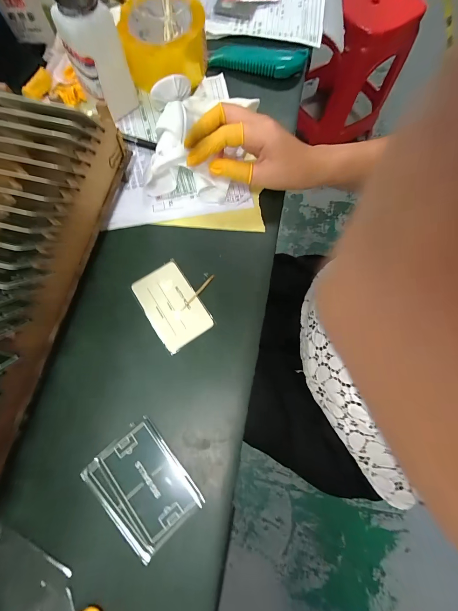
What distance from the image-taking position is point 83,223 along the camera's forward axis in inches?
10.06

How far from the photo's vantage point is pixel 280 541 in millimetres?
886

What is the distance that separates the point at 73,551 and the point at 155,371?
0.16m

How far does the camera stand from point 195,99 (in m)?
0.32

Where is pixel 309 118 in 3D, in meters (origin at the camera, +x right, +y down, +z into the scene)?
(0.306, -0.740, 1.031)

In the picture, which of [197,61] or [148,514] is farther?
[197,61]

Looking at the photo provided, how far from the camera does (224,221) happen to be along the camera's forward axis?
307 millimetres

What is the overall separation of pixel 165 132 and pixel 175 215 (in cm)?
10.1

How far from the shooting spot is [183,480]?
0.24m

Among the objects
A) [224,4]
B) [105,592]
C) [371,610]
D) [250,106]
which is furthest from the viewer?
[371,610]

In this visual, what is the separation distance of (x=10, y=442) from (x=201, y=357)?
181 mm

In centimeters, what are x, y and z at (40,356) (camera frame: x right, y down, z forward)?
(-17.6, 4.6, 23.6)

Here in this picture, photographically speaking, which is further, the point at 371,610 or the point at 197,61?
the point at 371,610

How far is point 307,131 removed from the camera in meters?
1.07

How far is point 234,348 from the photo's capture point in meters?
0.29

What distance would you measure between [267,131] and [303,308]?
249 millimetres

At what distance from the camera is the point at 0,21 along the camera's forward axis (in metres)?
0.30

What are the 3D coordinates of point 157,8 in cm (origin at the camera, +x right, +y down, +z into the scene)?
(-9.4, -38.2, 31.2)

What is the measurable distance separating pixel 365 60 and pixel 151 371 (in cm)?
119.1

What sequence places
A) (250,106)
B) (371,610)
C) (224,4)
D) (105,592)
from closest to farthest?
1. (105,592)
2. (250,106)
3. (224,4)
4. (371,610)

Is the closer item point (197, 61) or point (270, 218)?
point (270, 218)

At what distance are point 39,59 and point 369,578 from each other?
4.808ft

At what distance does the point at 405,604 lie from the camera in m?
0.88
